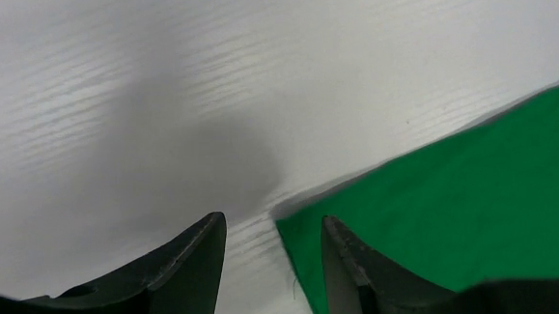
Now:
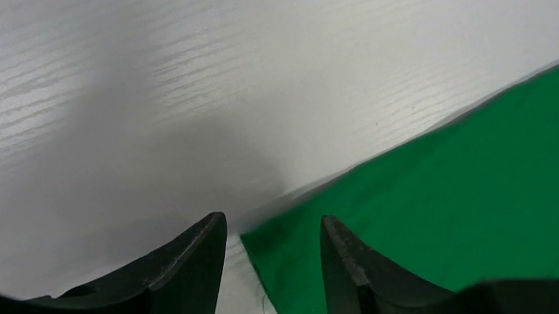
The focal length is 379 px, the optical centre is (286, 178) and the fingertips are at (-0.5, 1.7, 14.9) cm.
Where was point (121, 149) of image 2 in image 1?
[161, 141]
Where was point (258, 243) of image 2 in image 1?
[292, 230]
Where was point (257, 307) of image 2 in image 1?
[288, 291]
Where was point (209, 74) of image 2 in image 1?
[240, 76]
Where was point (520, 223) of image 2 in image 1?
[553, 225]
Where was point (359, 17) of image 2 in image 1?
[394, 21]
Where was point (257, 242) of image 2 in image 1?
[291, 229]
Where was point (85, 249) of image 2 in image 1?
[119, 234]
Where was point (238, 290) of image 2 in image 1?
[271, 274]
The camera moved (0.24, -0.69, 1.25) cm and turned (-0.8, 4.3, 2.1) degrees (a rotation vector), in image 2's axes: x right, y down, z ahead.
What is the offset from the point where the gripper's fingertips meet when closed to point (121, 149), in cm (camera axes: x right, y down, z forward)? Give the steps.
Same point in image 1: (161, 141)
Lens distortion: too large to triangulate
Estimated depth ≈ 14.1 cm
Right of the camera = (x - centre x) × depth / focal length = (121 - 286) × 14.1 / 379 = -6.1 cm
Down from the camera = (y - centre y) × depth / focal length = (149 - 178) × 14.1 / 379 = -1.1 cm
From the fingertips = (right, down, depth) - fingertips = (-6.1, -1.1, 14.1) - (-0.5, 1.7, 14.9) = (-5.6, -2.8, -0.8) cm
Between the fingers? no
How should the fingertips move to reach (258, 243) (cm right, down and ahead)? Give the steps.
Same point in image 1: (292, 230)
Lens distortion: small
With the camera's turn undone = (292, 230) rotated by (0.8, -4.3, -2.1) degrees = (265, 225)
Disparity in y = 225 - 243 = -18 px
Pixels from centre = 225 - 178 = 47 px
Depth = (focal length × move down - pixels from centre × move ahead) / disparity = (379 × (-0.69) - 47 × 1.25) / (-18) = (-261.51 - 58.75) / (-18) = -320.26 / (-18) = 17.8 cm
Right of the camera = (x - centre x) × depth / focal length = (258 - 286) × 17.8 / 379 = -1.3 cm
Down from the camera = (y - centre y) × depth / focal length = (243 - 178) × 17.8 / 379 = 3.1 cm
From the fingertips = (right, down, depth) - fingertips = (-1.3, 3.1, 17.8) - (-0.5, 1.7, 14.9) = (-0.8, 1.4, 2.9) cm
Between the fingers? no
